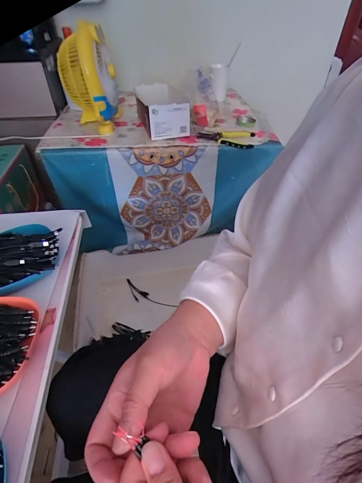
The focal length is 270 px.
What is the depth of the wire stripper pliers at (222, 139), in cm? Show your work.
Opposite edges: (197, 133), (254, 136)
True size parallel to the image plane ≈ 17.5 cm
Apparent size = sqrt((254 - 197)^2 + (136 - 133)^2) = 57 px
Distance = focal length * true size / apparent size = 270 * 17.5 / 57 = 82.9 cm
